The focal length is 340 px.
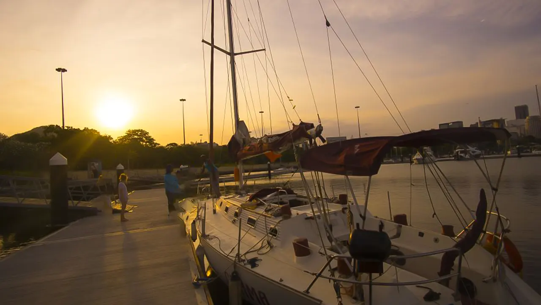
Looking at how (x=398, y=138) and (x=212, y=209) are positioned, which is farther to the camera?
(x=212, y=209)

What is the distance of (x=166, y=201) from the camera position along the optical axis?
20.0 meters

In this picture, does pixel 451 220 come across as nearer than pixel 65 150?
Yes

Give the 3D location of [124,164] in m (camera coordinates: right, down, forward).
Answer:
(-25.09, 2.14, 58.62)

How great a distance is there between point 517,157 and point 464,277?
276ft

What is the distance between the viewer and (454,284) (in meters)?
4.83

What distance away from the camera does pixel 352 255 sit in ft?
12.0

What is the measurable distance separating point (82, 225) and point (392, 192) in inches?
779

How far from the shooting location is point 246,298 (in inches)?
243

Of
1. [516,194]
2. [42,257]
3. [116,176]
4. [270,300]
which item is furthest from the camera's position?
[116,176]

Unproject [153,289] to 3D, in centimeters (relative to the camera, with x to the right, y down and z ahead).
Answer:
(-217, 255, 635)

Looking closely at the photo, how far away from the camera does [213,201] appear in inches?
440

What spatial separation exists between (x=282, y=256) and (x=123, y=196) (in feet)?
30.5

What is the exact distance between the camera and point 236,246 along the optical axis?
6.85m

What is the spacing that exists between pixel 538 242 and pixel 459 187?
15.0m

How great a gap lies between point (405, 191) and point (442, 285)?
21.7 m

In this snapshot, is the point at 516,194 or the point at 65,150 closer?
the point at 516,194

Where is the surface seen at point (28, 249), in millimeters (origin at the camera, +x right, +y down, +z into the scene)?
(-6850, 2746, 9688)

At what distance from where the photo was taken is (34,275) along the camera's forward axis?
24.2 ft

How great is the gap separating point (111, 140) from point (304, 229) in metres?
62.6

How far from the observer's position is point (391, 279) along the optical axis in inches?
173

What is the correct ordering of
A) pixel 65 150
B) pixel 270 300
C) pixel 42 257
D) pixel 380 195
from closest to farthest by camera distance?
pixel 270 300 → pixel 42 257 → pixel 380 195 → pixel 65 150

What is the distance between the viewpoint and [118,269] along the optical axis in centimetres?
757
